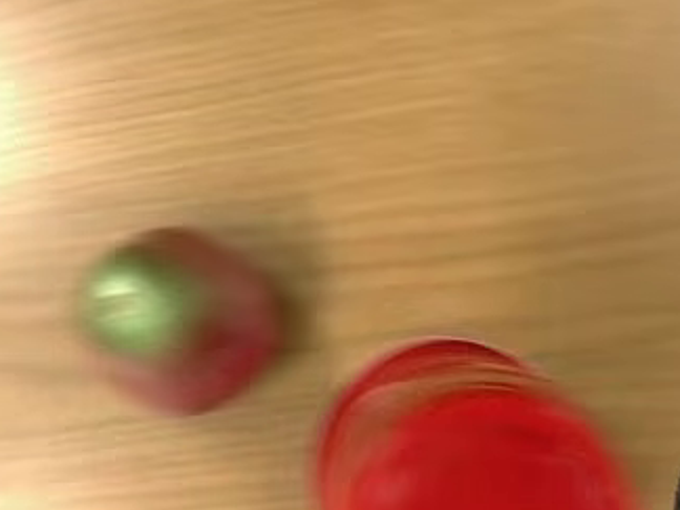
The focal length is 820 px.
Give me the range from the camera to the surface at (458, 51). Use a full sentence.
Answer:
Measured from the camera, the surface at (458, 51) is 30.9 centimetres away.
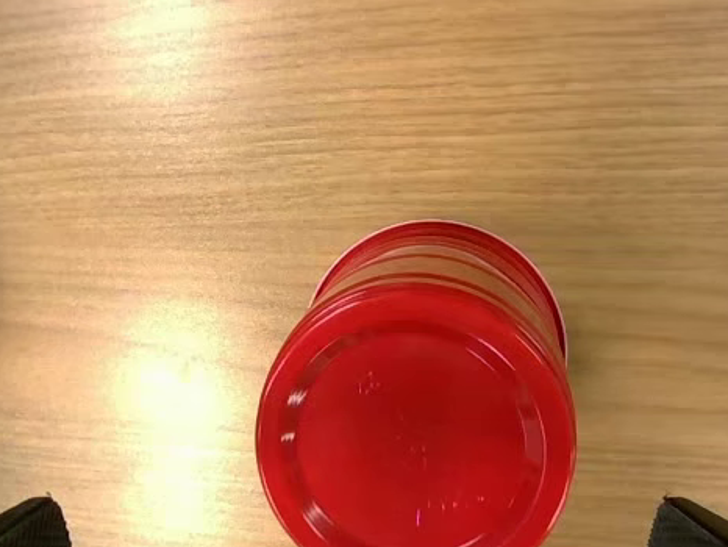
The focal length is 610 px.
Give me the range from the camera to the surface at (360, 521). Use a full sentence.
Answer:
Measured from the camera, the surface at (360, 521) is 11.6 centimetres away.
